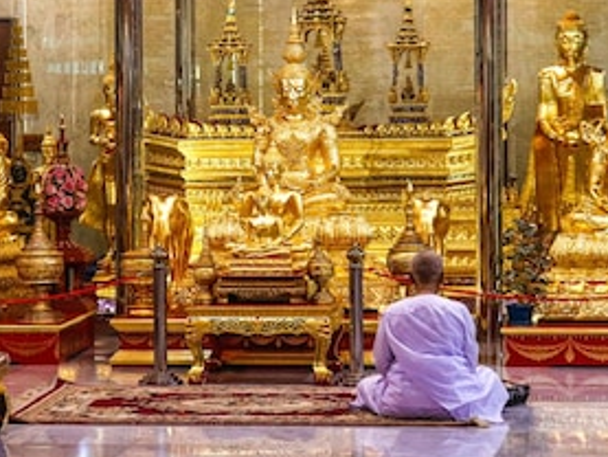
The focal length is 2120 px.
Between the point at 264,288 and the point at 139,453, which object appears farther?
the point at 264,288

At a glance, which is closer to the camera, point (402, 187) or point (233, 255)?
point (233, 255)

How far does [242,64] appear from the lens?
46.7 feet

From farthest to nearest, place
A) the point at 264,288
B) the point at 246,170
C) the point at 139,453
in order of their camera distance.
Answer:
the point at 246,170 > the point at 264,288 > the point at 139,453

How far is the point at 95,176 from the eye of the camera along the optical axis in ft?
46.0

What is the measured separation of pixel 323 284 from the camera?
1142cm

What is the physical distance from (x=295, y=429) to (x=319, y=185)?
320 cm

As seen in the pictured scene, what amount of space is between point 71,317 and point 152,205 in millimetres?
813

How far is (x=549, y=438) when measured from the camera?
9.23 metres

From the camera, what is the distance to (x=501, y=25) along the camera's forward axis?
12.0 meters

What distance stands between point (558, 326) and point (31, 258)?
10.1 ft

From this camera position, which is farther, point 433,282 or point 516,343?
point 516,343

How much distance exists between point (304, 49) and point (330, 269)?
2.58 meters

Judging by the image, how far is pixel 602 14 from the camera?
46.3 feet

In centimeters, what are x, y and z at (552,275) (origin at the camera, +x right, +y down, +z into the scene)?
(144, 27, 1236)

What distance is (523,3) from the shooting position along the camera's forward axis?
14.1m

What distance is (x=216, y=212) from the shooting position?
43.6ft

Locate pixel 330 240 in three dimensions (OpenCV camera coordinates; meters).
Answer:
(0.15, 0.07, 12.35)

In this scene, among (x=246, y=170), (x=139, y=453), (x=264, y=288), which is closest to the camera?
(x=139, y=453)

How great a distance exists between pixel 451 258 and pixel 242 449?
4.26 m

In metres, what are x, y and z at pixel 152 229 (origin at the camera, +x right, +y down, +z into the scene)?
(-0.90, 0.01, 12.50)

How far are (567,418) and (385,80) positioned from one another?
4855mm

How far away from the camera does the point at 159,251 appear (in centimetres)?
1090
